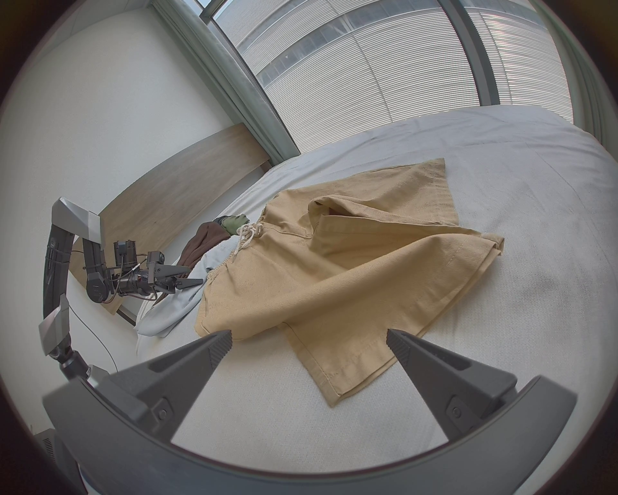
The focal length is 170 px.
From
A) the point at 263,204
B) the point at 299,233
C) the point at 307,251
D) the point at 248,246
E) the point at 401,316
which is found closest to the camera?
the point at 401,316

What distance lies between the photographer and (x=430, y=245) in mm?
107

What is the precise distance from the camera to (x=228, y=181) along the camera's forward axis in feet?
3.401

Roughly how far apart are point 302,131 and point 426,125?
3.033 ft

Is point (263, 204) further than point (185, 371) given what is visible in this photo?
Yes

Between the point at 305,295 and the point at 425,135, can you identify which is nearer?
the point at 305,295

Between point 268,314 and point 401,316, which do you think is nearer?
point 401,316

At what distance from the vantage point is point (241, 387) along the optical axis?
14.7 centimetres

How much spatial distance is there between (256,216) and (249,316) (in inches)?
17.83

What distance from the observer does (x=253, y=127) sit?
42.57 inches

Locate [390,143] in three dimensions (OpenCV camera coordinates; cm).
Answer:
(26.6, -33.8, 45.3)

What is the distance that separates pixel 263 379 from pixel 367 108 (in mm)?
1276

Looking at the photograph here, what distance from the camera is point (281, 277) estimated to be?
0.770ft

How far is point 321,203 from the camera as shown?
18.9 cm

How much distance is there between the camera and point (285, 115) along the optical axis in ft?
3.550

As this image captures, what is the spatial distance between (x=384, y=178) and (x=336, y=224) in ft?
0.631

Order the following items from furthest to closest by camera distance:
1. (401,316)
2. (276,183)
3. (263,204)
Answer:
(276,183) → (263,204) → (401,316)

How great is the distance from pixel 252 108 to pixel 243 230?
115.5 centimetres

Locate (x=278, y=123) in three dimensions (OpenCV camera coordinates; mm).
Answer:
(-223, -928, 1062)

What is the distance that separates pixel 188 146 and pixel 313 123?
87.2 centimetres

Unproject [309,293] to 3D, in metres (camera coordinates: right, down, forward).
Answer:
(0.001, 0.037, 0.135)

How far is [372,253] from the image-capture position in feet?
0.594

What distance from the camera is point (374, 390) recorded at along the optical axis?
97 mm
